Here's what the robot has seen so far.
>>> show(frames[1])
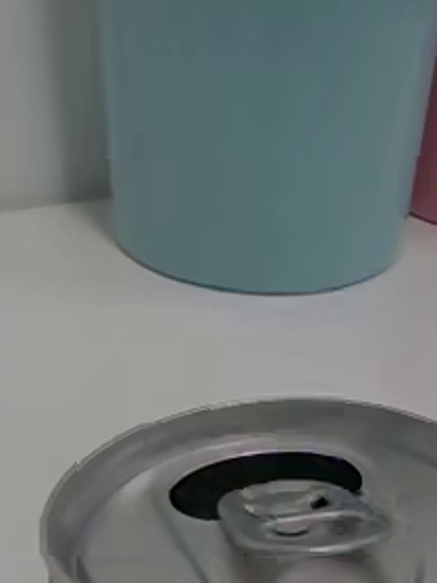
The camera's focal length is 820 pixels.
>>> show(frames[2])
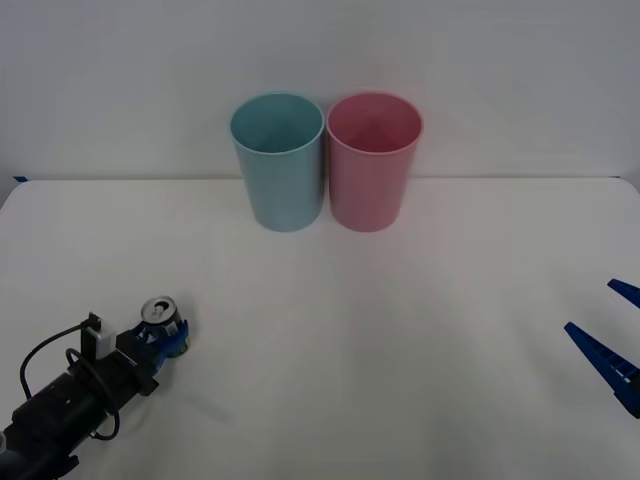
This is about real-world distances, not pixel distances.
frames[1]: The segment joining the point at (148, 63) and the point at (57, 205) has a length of 14.7 centimetres.
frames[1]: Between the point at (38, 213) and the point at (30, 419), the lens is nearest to the point at (30, 419).
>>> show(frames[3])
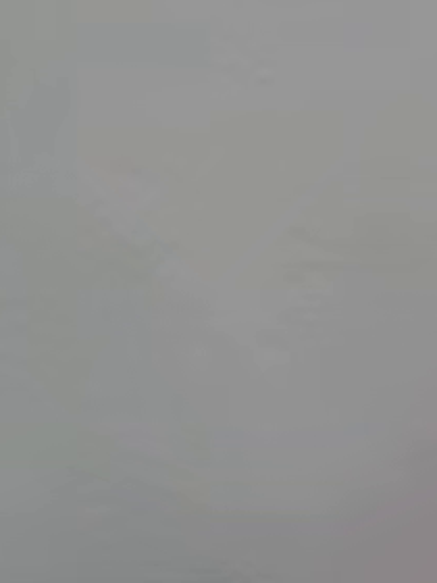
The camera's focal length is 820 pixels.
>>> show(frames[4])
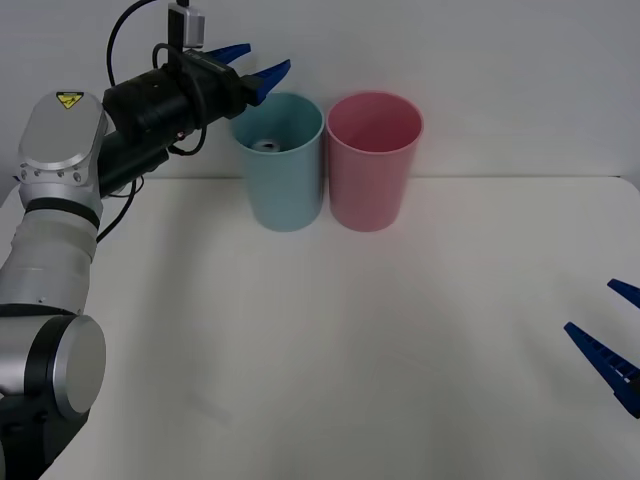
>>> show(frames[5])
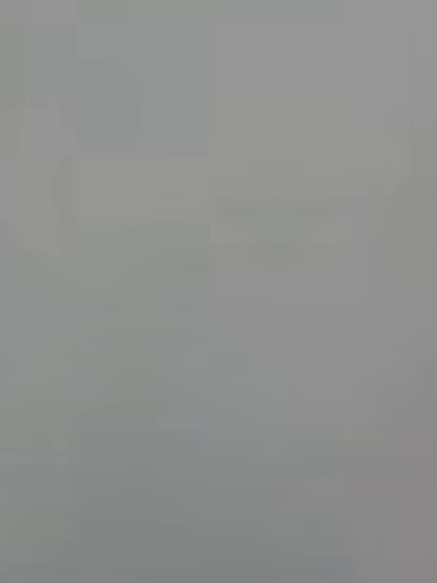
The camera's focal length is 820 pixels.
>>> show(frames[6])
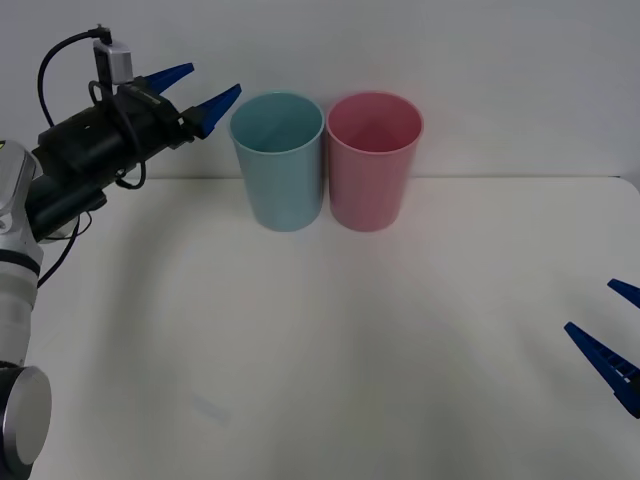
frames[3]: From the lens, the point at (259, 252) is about 20.7 centimetres away.
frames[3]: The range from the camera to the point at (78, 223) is 17.8 centimetres.
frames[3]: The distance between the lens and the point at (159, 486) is 20.3 centimetres.
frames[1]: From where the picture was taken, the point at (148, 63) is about 35.1 centimetres away.
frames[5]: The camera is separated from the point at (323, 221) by 27.3 centimetres.
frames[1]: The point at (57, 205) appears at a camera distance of 47.7 centimetres.
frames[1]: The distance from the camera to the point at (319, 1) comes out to 32.4 centimetres.
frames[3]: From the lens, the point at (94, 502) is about 19.3 centimetres away.
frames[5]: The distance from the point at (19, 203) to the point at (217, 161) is 6.0 centimetres.
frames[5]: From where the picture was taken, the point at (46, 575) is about 23.5 centimetres away.
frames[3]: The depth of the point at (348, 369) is 23.4 centimetres.
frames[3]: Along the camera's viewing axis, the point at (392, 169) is 22.8 centimetres out.
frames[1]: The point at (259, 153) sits 34.8 centimetres from the camera.
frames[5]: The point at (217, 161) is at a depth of 24.7 centimetres.
